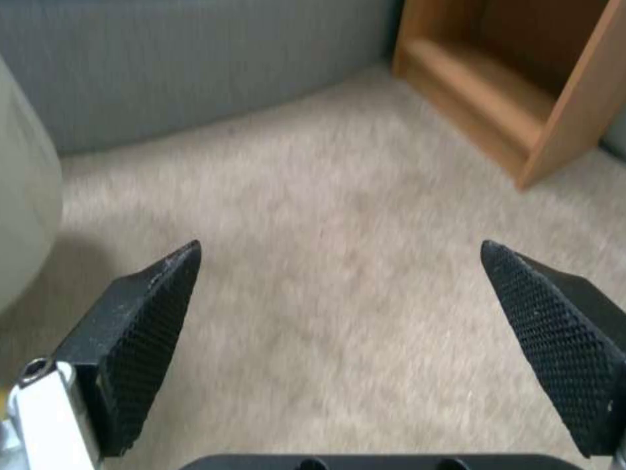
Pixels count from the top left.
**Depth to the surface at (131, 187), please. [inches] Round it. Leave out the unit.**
20

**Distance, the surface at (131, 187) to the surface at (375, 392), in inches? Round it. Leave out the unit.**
17

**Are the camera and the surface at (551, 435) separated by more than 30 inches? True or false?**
false

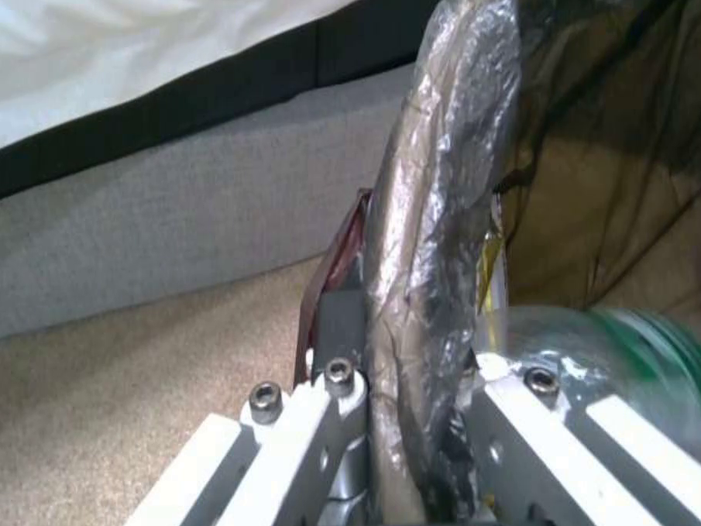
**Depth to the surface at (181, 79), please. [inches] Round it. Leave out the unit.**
13

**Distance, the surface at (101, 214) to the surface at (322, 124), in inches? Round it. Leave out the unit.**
10

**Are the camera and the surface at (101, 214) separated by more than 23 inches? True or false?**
false

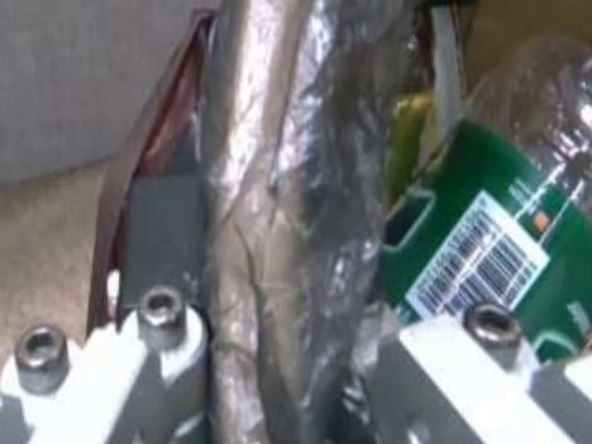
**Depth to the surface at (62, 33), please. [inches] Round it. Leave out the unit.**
16

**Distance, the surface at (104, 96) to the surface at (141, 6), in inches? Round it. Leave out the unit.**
3

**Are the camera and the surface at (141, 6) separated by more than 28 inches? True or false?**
false

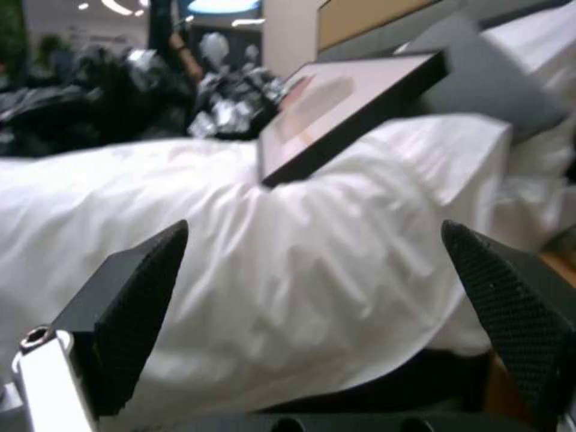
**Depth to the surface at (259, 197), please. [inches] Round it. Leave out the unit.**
13

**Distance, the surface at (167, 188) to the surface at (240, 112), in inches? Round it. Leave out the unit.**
21

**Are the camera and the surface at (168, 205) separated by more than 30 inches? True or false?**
false

